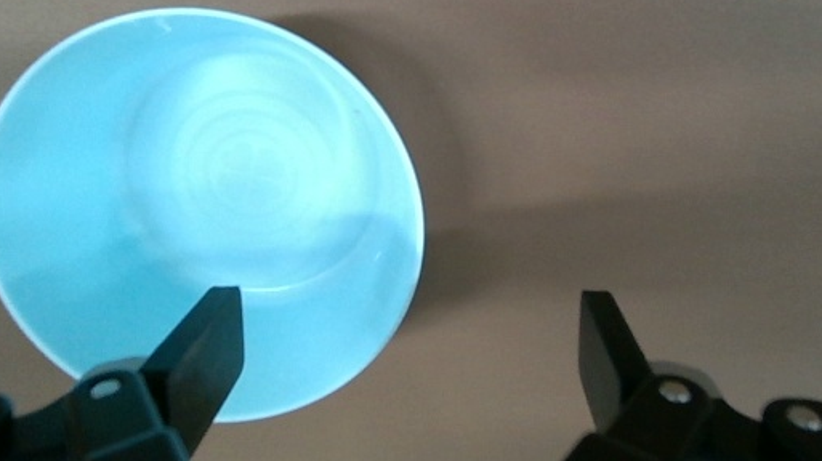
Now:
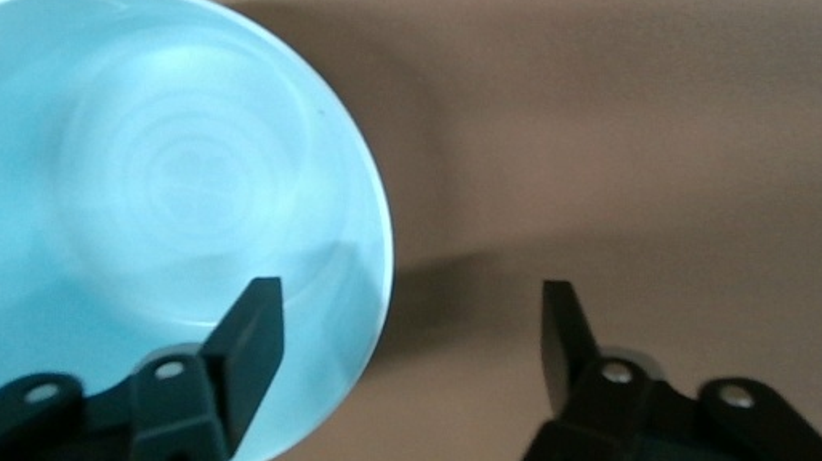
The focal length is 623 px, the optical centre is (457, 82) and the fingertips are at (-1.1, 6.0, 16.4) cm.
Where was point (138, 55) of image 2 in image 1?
[197, 62]
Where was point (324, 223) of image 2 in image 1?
[359, 201]
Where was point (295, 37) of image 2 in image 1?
[333, 44]
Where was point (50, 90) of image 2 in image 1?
[122, 98]
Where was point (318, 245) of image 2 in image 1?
[354, 220]
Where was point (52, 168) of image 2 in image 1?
[125, 163]
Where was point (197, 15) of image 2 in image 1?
[246, 29]
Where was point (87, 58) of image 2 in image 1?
[154, 69]
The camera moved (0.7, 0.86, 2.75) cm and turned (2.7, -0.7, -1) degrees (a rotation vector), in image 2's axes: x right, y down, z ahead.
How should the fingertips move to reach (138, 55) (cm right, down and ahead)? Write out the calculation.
Match in image 1: (197, 62)
Lens distortion: small
With the camera's turn undone = (197, 62) rotated by (-2.7, 0.7, 1) degrees = (206, 87)
Shift in x = 206 − 138 = 68 px
Pixels from centre = 206 − 457 = -251 px
Depth = (focal length × move right − pixels from centre × move ahead) / shift = (623 × 0.7 − (-251) × 2.75) / 68 = (436.1 − (-690.25)) / 68 = 1126.35 / 68 = 16.6 cm
Right of the camera = (x − centre x) × depth / focal length = (138 − 457) × 16.6 / 623 = -8.5 cm
Down from the camera = (y − centre y) × depth / focal length = (55 − 82) × 16.6 / 623 = -0.7 cm
From the fingertips = (right, down, depth) − fingertips = (-8.5, -0.7, 16.6) − (-1.1, 6.0, 16.4) = (-7.4, -6.7, 0.2) cm
Between the fingers? no
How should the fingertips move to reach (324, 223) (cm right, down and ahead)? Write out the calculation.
Match in image 1: (359, 201)
Lens distortion: small
With the camera's turn undone = (359, 201) rotated by (-2.7, 0.7, 1) degrees = (363, 230)
Shift in x = 363 − 324 = 39 px
Pixels from centre = 363 − 457 = -94 px
Depth = (focal length × move right − pixels from centre × move ahead) / shift = (623 × 0.7 − (-94) × 2.75) / 39 = (436.1 − (-258.5)) / 39 = 694.6 / 39 = 17.8 cm
Right of the camera = (x − centre x) × depth / focal length = (324 − 457) × 17.8 / 623 = -3.8 cm
Down from the camera = (y − centre y) × depth / focal length = (223 − 82) × 17.8 / 623 = 4.0 cm
From the fingertips = (right, down, depth) − fingertips = (-3.8, 4.0, 17.8) − (-1.1, 6.0, 16.4) = (-2.7, -2.0, 1.4) cm
Between the fingers? no
